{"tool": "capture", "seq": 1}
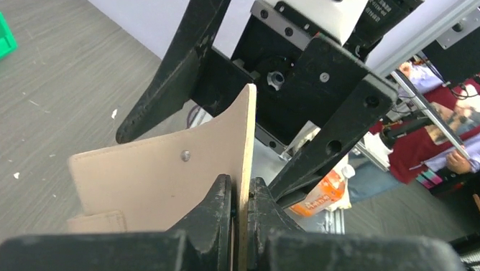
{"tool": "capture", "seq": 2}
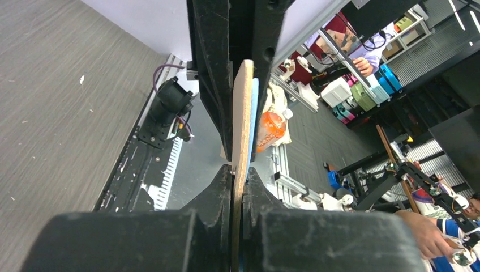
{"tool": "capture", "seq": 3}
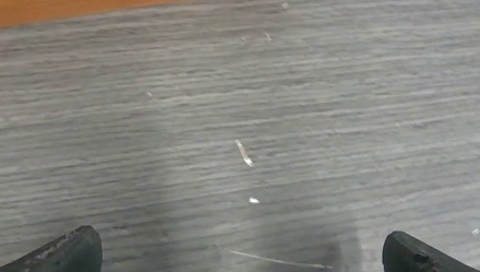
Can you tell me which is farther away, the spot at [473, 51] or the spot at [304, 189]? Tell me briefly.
the spot at [473, 51]
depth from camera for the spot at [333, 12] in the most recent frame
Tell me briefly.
Roughly 0.194 m.
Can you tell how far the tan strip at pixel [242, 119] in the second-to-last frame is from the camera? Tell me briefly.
Looks like 0.109 m.
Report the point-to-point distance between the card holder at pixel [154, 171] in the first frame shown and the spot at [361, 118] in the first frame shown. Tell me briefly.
Looks like 0.126 m.
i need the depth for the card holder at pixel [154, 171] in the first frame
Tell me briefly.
Estimated at 0.193 m.
